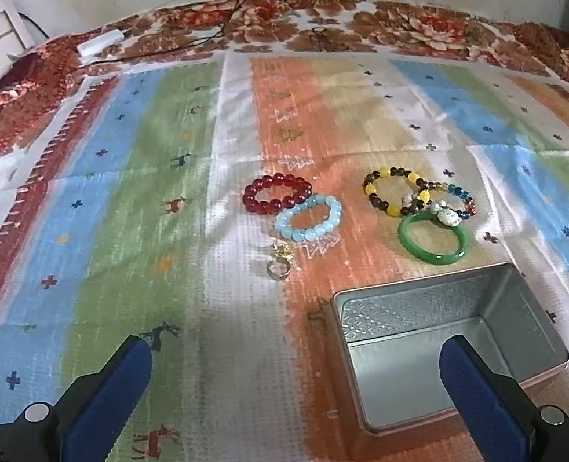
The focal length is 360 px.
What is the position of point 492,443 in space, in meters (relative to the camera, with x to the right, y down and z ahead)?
(0.051, 0.053, 0.066)

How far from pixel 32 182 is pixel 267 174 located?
351mm

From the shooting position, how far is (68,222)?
36.1cm

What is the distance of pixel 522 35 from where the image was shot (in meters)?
0.877

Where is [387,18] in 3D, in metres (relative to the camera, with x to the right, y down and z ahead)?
(0.296, -0.627, 0.883)

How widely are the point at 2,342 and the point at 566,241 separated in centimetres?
61.4

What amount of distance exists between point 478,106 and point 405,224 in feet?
1.336

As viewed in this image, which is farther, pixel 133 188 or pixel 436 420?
pixel 133 188

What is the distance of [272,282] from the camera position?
30.2cm

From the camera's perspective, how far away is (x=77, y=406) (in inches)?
2.65

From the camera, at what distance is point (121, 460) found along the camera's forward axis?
0.606 ft

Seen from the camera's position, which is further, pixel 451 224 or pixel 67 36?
pixel 67 36

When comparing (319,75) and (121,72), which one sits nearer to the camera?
(319,75)

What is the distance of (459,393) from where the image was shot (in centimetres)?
8.9

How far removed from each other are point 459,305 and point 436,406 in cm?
7.8

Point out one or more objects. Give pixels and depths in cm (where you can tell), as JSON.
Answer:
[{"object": "floral blanket", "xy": [347, 21], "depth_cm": 88.5}, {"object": "multicolour bead bracelet", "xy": [449, 201]}, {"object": "striped cloth", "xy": [115, 219], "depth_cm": 36.1}, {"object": "open silver tin box", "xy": [405, 366], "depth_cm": 24.0}, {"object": "light blue bead bracelet", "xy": [307, 219]}, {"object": "green bangle", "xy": [431, 239]}]

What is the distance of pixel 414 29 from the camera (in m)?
0.867

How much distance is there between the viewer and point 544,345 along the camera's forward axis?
0.178m
